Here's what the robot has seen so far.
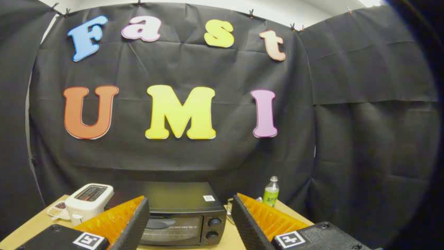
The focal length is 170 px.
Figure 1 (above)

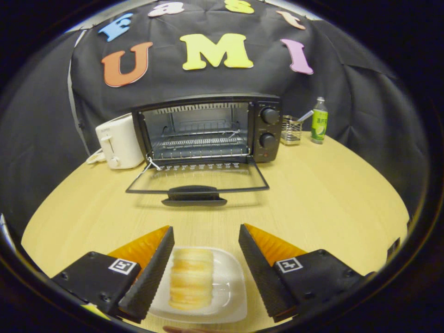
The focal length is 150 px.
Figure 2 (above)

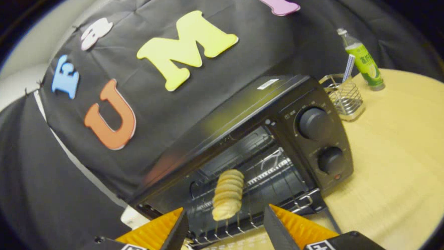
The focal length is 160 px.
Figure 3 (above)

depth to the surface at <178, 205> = 26.8cm
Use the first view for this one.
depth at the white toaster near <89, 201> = 35.4cm
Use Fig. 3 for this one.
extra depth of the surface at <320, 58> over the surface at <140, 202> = 30.1cm
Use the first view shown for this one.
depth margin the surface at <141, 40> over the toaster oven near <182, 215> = 46.9cm
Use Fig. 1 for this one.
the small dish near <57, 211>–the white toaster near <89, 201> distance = 29.2cm
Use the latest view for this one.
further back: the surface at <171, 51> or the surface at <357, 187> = The surface at <171, 51>
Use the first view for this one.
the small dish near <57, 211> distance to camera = 35.9cm
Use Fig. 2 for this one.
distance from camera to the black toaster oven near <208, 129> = 50.8cm
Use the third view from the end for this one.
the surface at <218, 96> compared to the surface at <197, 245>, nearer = The surface at <197, 245>
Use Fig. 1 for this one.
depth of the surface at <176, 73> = 88.3cm
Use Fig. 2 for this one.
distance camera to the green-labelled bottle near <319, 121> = 45.0cm
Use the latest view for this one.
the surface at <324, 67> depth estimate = 50.9cm
